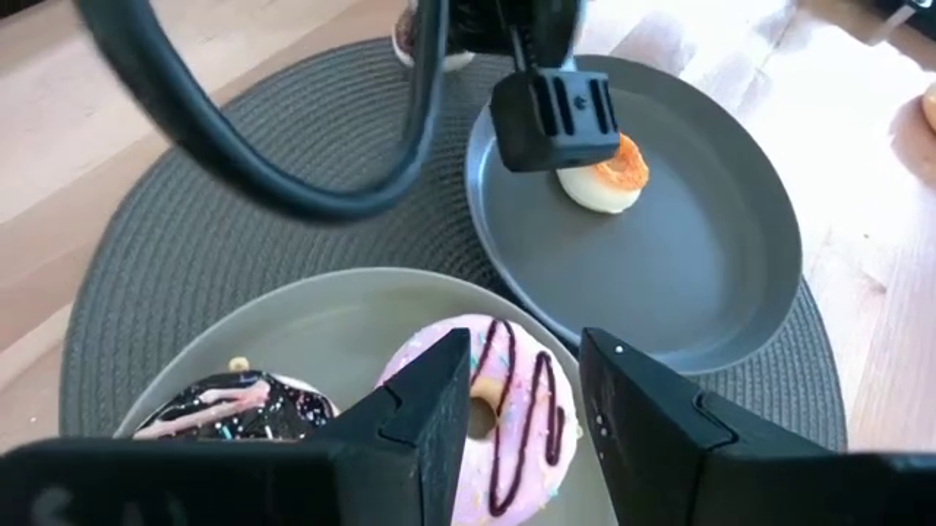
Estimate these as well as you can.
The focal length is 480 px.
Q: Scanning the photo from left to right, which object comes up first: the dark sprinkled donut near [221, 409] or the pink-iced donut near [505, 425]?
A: the dark sprinkled donut
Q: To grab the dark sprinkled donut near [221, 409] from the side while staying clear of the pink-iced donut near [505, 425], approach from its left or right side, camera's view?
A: left
